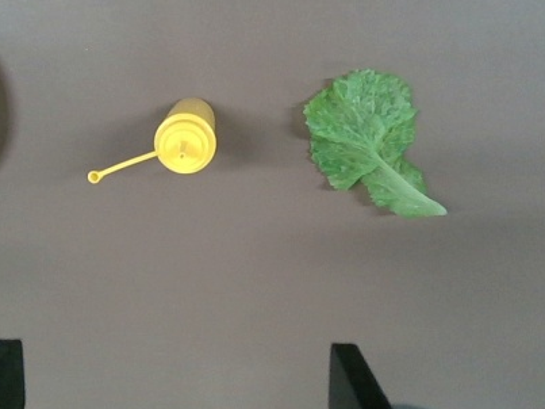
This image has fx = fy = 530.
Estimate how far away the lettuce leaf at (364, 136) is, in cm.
54.2
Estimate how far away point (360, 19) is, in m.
0.520
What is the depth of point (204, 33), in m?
0.524
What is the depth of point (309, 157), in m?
0.551
